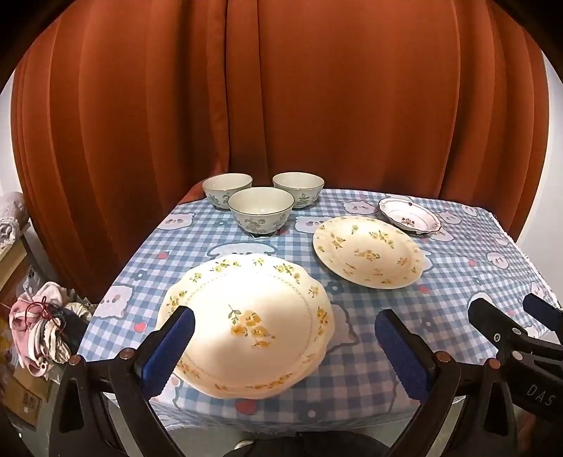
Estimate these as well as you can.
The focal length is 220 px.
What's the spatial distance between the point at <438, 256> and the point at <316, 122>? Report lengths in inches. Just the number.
18.1

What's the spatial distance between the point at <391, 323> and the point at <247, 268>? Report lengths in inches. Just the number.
10.2

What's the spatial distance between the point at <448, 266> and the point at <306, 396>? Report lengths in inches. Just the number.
15.3

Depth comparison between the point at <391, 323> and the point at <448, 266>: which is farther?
point at <448, 266>

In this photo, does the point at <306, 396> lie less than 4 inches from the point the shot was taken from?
no

